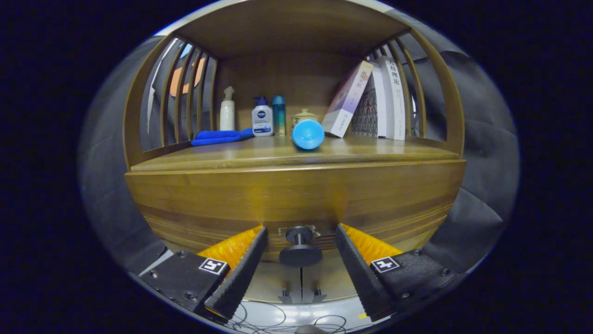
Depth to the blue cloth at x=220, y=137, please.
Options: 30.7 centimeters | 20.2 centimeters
30.7 centimeters
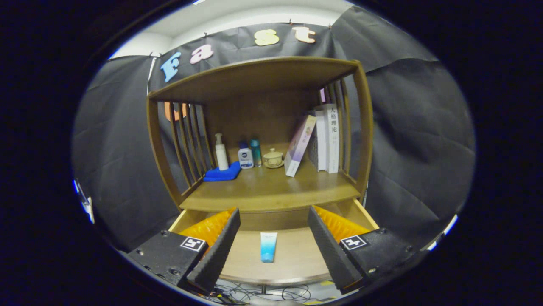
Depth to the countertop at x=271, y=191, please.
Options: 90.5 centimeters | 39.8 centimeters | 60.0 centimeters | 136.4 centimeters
39.8 centimeters
